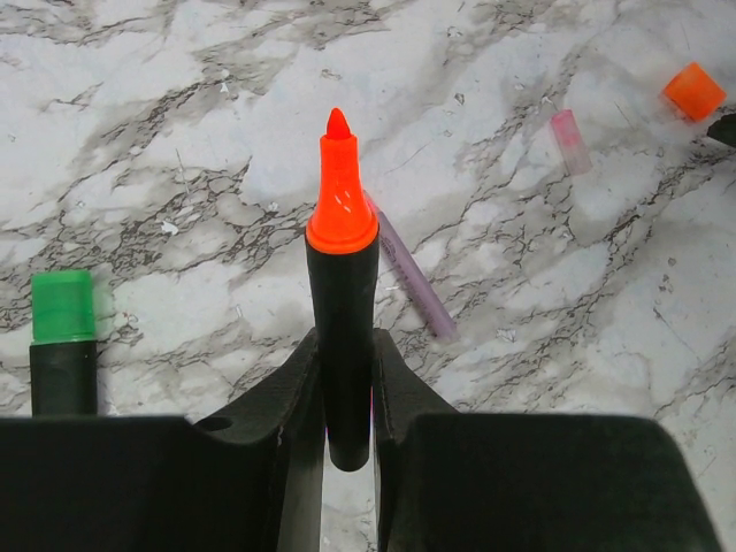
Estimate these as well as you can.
Q: Let me know the depth of the spot at (431, 360).
[A] 25 cm
[B] 36 cm
A: A
Q: Could you figure out which of the spot at (391, 36) and the spot at (92, 339) is farther away?
[A] the spot at (92, 339)
[B] the spot at (391, 36)
A: B
Q: Is the spot at (212, 404) more than 44 cm from where the picture was taken?
[A] Yes
[B] No
A: B
